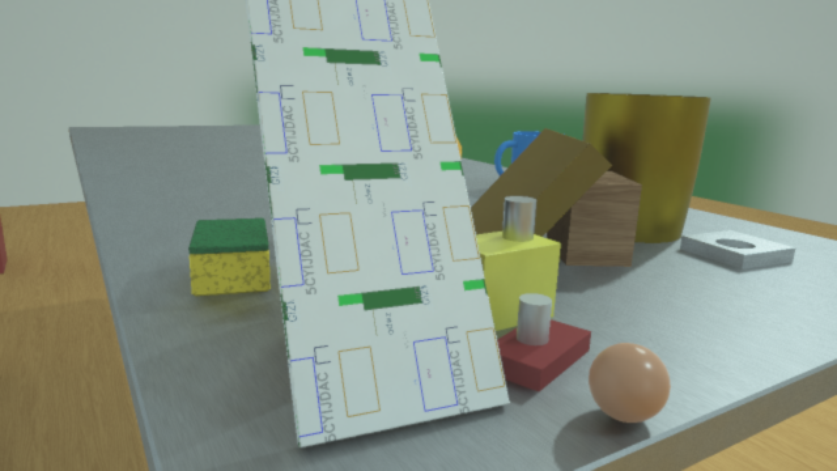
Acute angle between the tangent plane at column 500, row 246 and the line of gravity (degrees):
89
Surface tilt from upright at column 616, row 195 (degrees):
0
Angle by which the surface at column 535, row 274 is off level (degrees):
90
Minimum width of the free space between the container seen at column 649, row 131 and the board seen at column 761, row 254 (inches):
1
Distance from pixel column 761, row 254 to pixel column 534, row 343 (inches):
14
